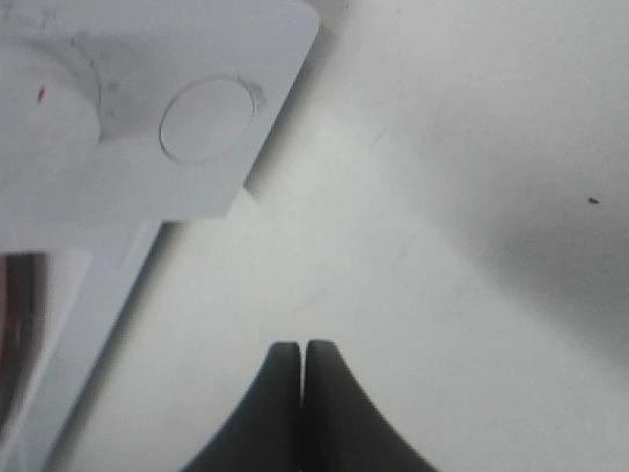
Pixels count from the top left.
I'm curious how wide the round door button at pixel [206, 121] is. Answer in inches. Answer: approximately 1.3 inches
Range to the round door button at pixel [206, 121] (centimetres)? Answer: approximately 19.2 centimetres
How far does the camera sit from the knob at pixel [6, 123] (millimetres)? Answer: approximately 136 millimetres
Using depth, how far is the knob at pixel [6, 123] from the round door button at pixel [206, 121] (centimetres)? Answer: approximately 6.9 centimetres
